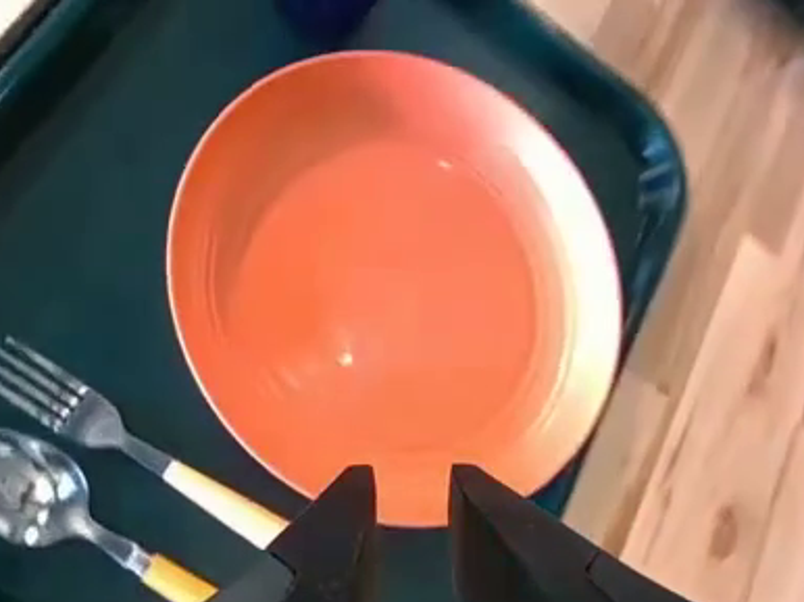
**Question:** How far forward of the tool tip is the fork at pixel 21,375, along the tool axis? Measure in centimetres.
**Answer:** 19.6

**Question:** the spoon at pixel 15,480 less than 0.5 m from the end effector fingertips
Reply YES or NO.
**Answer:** YES

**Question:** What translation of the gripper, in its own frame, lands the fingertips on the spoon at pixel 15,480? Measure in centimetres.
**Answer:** left 15.9, then down 8.4, then forward 16.2

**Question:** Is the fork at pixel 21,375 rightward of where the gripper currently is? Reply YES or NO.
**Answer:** NO

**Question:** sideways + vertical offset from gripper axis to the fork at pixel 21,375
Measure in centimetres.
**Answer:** left 16.6, then down 4.8

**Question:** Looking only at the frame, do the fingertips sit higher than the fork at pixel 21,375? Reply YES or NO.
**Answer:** NO

